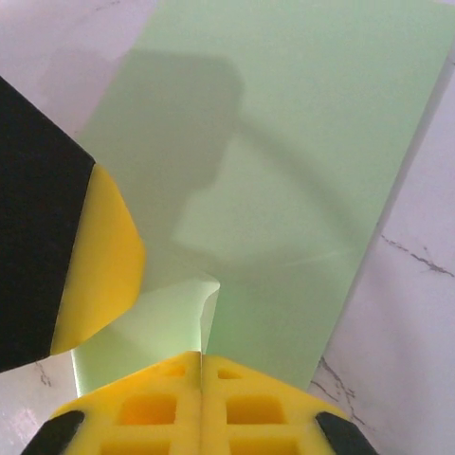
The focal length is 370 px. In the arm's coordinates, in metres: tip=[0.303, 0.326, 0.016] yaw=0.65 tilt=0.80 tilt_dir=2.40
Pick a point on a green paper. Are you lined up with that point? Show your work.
Green paper: at (251, 130)
Going straight down, the gripper lands at: (204, 374)
Error right in the picture ≈ 0.015 m
Error up in the picture ≈ 0.070 m
Picture right, in the arm's axes = (cos(yaw), sin(yaw)) = (cos(0.65), sin(0.65)) = (0.796, 0.605)
Picture up, in the arm's axes = (-sin(yaw), cos(yaw)) = (-0.605, 0.796)
Move = error right × picture right + error up × picture up = 0.015 × (0.796, 0.605) + 0.070 × (-0.605, 0.796) = (-0.030, 0.065) m
Target = tip + move = (0.303, 0.326) + (-0.030, 0.065) = (0.273, 0.391) m
Length of the move = √((-0.030)² + 0.065²) = 0.072 m
Lined up (within 0.02 m)? 0.072 ≥ 0.02, so no
